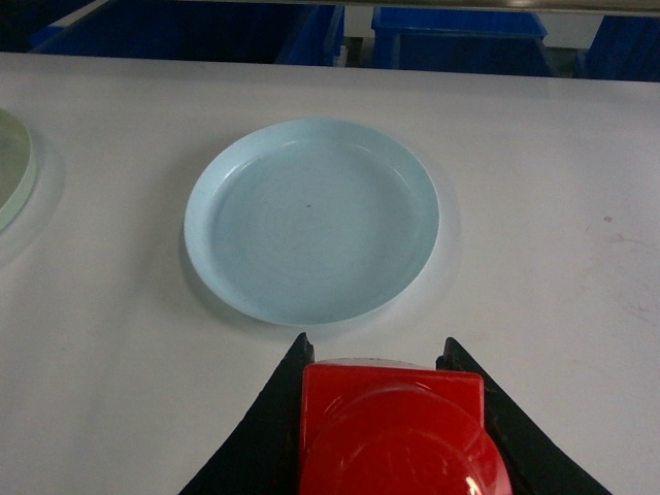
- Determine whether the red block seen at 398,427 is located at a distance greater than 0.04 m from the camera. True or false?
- true
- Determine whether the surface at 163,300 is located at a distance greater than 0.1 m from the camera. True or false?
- true
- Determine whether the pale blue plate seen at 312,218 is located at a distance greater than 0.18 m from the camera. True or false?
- true
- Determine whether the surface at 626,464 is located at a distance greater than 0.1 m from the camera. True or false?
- true
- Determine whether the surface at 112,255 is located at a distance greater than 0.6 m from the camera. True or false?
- false
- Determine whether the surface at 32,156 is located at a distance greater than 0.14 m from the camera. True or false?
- true
